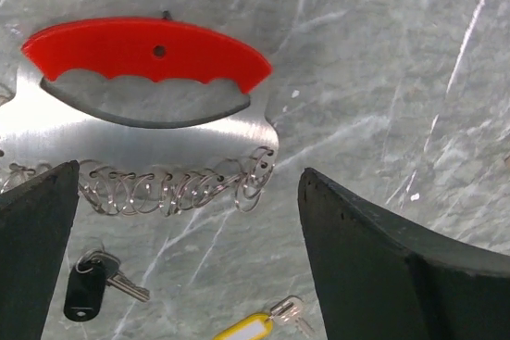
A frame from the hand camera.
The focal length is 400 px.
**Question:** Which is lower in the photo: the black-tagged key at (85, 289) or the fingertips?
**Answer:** the black-tagged key at (85, 289)

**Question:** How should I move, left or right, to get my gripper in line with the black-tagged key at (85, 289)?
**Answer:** left

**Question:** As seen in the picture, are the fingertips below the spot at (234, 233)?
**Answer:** no

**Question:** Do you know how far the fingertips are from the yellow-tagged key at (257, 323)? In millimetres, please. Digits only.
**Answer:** 191

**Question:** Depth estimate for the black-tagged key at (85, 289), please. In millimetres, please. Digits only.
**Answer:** 240

